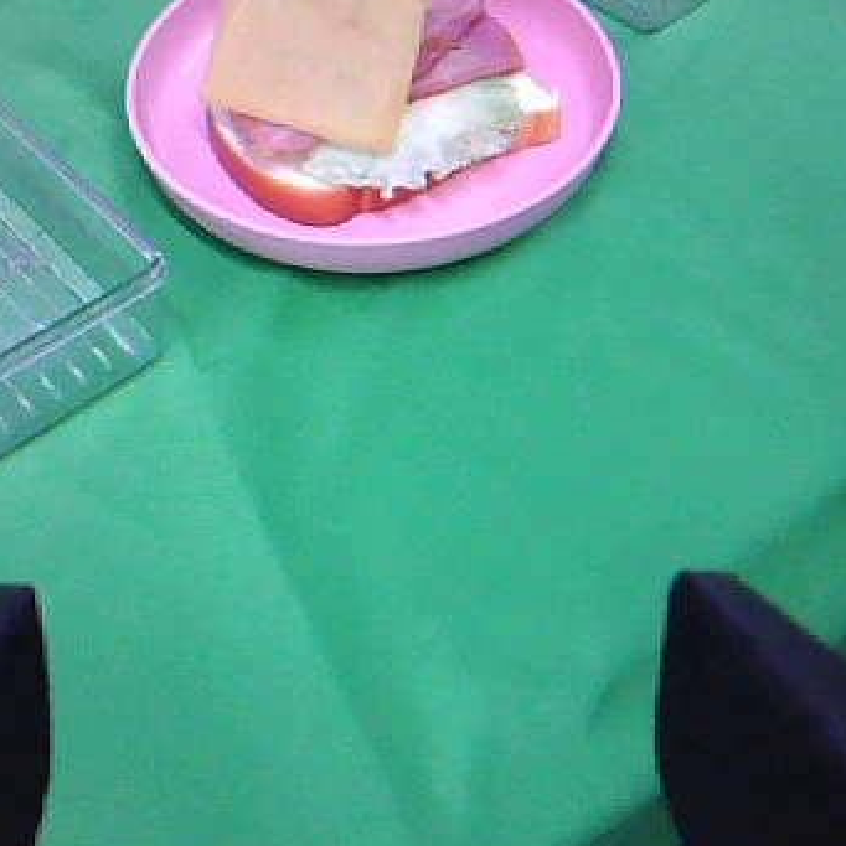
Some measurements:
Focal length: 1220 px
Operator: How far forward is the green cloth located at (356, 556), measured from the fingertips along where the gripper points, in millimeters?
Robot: 253 mm
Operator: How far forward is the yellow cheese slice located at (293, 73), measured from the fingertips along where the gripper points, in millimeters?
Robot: 392 mm
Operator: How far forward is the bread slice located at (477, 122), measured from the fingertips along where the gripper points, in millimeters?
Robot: 408 mm
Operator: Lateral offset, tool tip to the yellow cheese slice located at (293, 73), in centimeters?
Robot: Left 1.6 cm
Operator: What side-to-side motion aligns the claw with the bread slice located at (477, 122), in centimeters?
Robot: Right 6.0 cm
